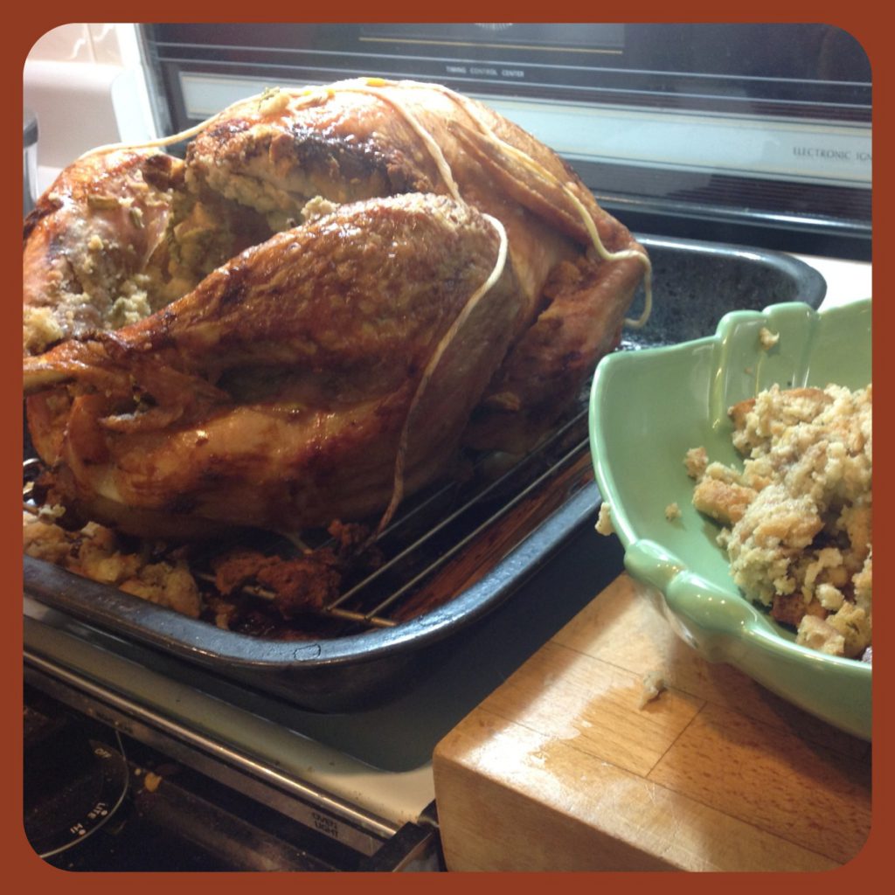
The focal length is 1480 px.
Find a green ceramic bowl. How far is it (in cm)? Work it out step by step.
Pixel: (658, 478)
Opposite edges: (701, 342), (758, 682)
Apparent span = sqrt((758 - 701)^2 + (682 - 342)^2) = 345 px
Actual span: about 14.8 cm
Distance = focal length * actual span / apparent span = 1480 * 14.8 / 345 = 63.5 cm
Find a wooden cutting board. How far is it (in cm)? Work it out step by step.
Pixel: (644, 760)
Opposite edges: (437, 746), (866, 782)
Apparent span = sqrt((866 - 437)^2 + (782 - 746)^2) = 431 px
Actual span: about 16.9 cm
Distance = focal length * actual span / apparent span = 1480 * 16.9 / 431 = 58.0 cm
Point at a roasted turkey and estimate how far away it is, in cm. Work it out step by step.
Pixel: (310, 307)
Opposite edges: (24, 383), (624, 231)
Apparent span = sqrt((624 - 24)^2 + (383 - 231)^2) = 619 px
Actual span: about 29.2 cm
Distance = focal length * actual span / apparent span = 1480 * 29.2 / 619 = 69.8 cm
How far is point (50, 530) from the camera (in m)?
0.739
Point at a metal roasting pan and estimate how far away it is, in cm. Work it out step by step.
Pixel: (508, 568)
Opposite edges: (35, 648), (819, 278)
Apparent span = sqrt((819 - 35)^2 + (648 - 278)^2) = 867 px
Actual span: about 38.0 cm
Distance = focal length * actual span / apparent span = 1480 * 38.0 / 867 = 64.9 cm
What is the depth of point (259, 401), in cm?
67.1
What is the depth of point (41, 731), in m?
0.707
